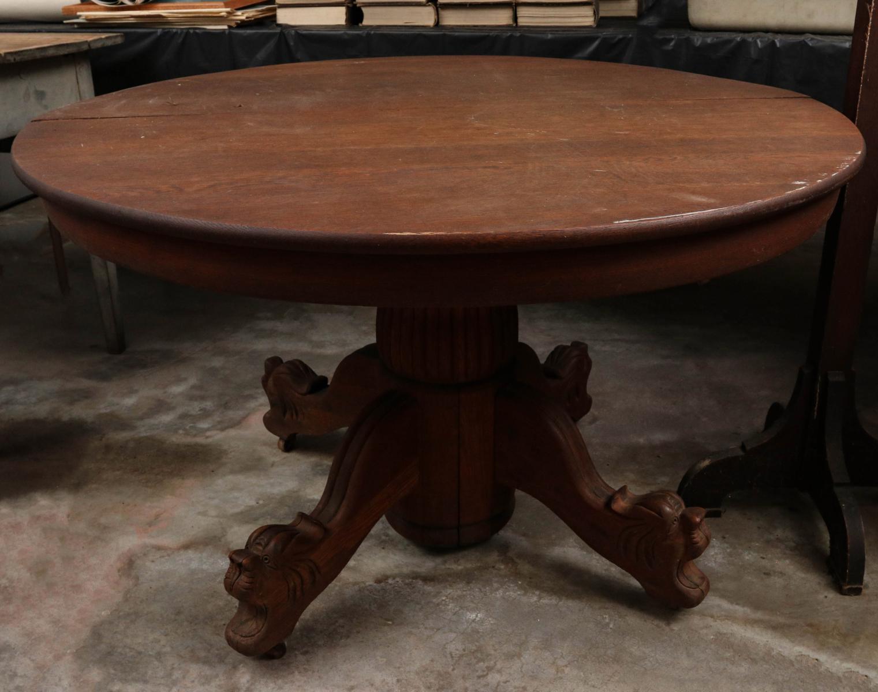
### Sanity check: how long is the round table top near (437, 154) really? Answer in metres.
1.16 metres.

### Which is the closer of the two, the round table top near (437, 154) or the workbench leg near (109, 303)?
The round table top.

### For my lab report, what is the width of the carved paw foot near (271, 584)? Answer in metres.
0.13 metres.

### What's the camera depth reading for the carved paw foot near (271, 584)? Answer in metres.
2.11 metres.

